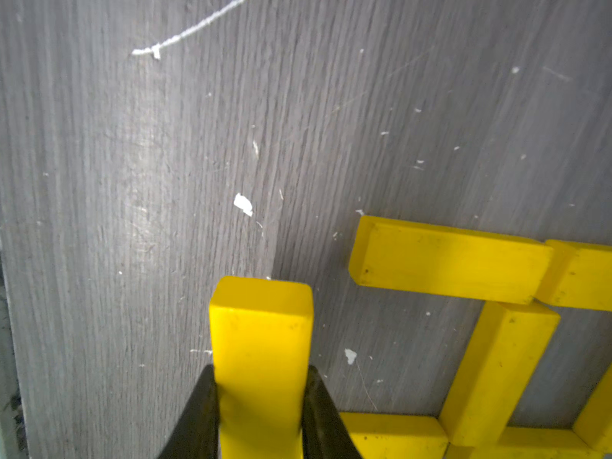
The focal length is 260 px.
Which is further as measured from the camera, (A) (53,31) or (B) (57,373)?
(B) (57,373)

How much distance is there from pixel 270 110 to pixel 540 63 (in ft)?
0.379

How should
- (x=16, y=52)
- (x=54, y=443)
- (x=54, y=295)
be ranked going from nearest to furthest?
(x=16, y=52) < (x=54, y=295) < (x=54, y=443)

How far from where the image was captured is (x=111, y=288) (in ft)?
0.394

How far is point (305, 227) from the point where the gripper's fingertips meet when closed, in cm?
6.2

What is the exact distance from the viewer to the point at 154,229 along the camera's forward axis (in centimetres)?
11.5

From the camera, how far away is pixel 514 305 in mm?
145

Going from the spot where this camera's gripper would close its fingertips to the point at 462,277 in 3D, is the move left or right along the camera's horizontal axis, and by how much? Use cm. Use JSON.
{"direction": "right", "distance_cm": 8.3}

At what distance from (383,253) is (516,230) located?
76 millimetres

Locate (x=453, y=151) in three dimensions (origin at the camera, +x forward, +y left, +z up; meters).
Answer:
(0.128, -0.066, 0.033)

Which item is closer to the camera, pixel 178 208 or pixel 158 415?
pixel 178 208

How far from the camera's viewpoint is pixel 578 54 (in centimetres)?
12.4

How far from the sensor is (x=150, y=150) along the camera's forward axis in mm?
106

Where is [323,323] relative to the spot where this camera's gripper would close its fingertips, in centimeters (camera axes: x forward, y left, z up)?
(5.0, -2.1, 0.3)

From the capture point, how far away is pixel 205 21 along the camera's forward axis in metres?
0.097

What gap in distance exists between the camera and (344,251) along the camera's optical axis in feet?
0.437

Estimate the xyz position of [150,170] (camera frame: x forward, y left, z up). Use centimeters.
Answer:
(10.8, 7.1, 2.5)

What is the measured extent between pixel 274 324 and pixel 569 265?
15.0cm

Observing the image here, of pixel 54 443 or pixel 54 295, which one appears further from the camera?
pixel 54 443

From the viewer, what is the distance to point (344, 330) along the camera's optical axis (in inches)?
5.78

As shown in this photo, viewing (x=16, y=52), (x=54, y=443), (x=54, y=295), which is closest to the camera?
(x=16, y=52)

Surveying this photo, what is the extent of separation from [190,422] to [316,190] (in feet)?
0.308

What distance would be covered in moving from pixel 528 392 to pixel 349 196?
0.555ft

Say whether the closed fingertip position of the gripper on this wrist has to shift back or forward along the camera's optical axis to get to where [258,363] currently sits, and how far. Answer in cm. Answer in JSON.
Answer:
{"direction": "back", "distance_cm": 2.4}

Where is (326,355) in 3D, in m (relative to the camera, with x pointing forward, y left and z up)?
(0.150, -0.011, -0.067)

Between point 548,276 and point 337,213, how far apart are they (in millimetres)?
111

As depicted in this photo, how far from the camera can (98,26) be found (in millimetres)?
90
